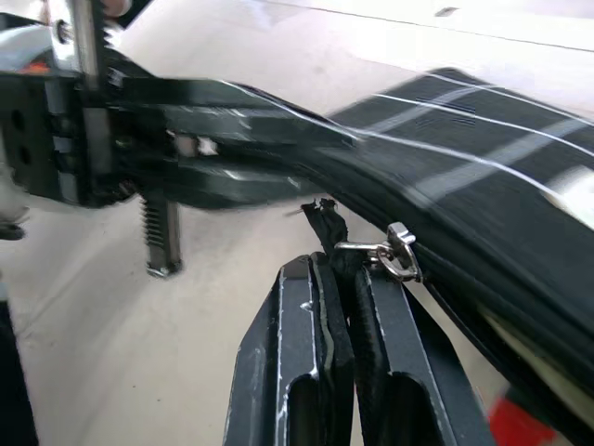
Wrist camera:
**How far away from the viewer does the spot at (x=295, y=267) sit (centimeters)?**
~8.1 cm.

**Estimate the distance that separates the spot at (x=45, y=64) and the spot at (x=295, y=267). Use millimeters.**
~116 mm.

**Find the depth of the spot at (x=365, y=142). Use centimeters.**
~9.8 cm.

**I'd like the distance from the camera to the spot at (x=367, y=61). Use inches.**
~9.8 in.

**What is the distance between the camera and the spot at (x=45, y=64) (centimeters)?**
~12.4 cm.

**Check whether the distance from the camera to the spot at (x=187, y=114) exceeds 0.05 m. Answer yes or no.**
Yes.

